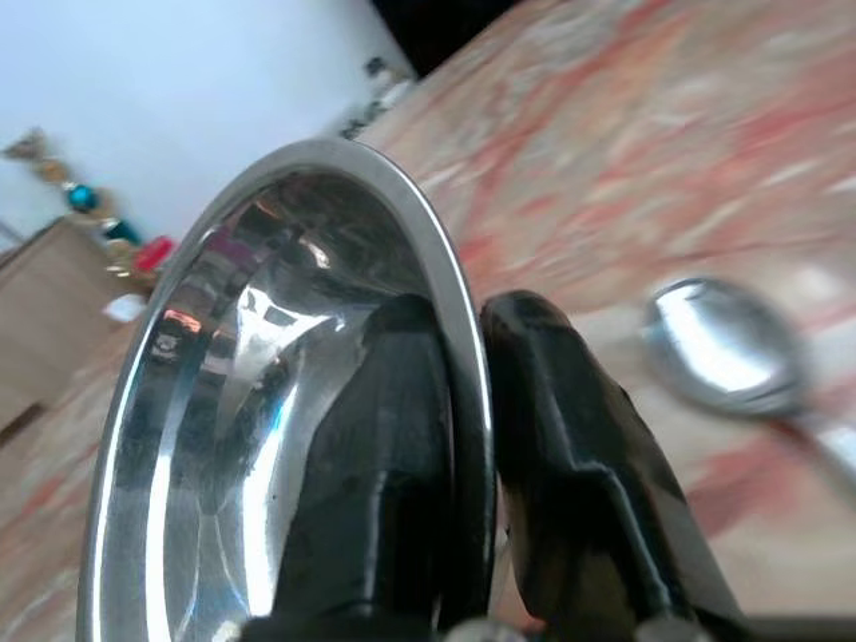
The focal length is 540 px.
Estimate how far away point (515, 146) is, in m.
0.445
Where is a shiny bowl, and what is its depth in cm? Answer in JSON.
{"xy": [269, 376], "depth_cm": 16.9}
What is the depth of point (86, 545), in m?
0.158
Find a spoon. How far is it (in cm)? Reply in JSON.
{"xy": [729, 351], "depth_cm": 16.8}
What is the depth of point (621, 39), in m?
0.467
